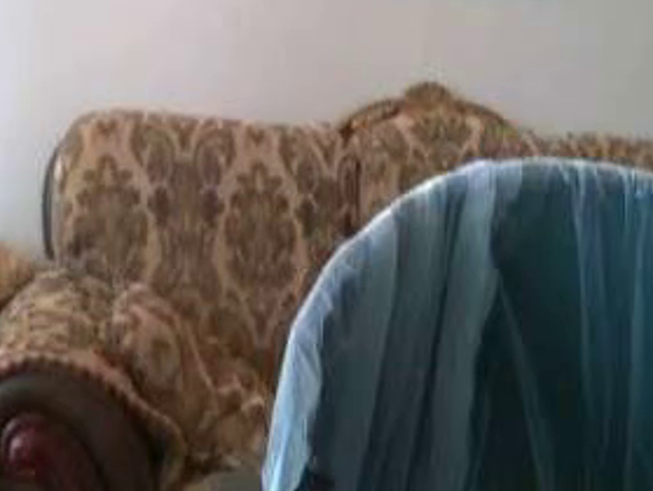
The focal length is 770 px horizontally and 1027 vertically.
Measure the point at (139, 1) to the point at (179, 295), straight line. Answer in m. Reply in plain English.
The segment joining the point at (139, 1) and the point at (179, 295) has a length of 0.66 meters.
How far off is the point at (265, 295) from whoever took this picture? Answer in m. Reply in plain English.
The distance between the camera and the point at (265, 295) comes out to 1.83 meters.
How far from the point at (265, 295) is the point at (183, 19)? Answer in m. Reply in plain English.
The point at (183, 19) and the point at (265, 295) sit about 0.65 meters from each other.
Length of the straight line joining the point at (76, 153) and the point at (64, 164)? Answer in m. Reply in plain English.
Measured in 3D, the distance from the point at (76, 153) to the point at (64, 164) is 0.04 meters.
the point at (76, 153) or the point at (183, 19) nearer to camera
Reply in plain English.
Of the point at (76, 153) and the point at (183, 19), the lower depth value goes to the point at (76, 153).
Can you tell if the point at (64, 164) is closer to the camera than the point at (139, 1)?
Yes
What's the z-distance of the point at (179, 295) from the camera? Answer in m. Reply in plain English.
The depth at the point at (179, 295) is 1.77 meters.
